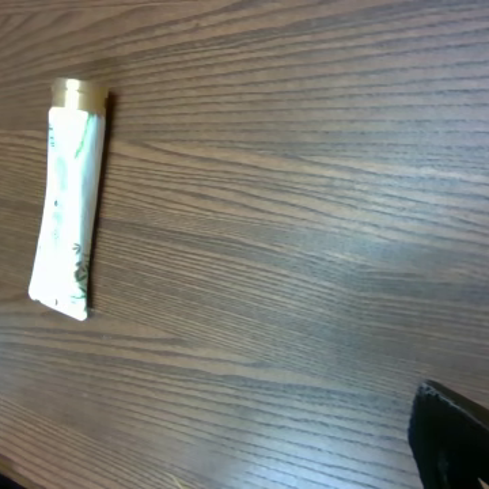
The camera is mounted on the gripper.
[request] how much left or right till im lined up with the tube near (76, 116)
Measure in cm. A rough figure will do.
[reply] Left 10 cm.
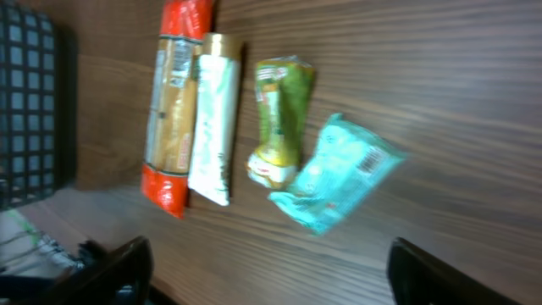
[request] how much left or right till im lined up with the pale green wipes pack
Measure in cm. A rough figure will do.
[reply] Right 8 cm.
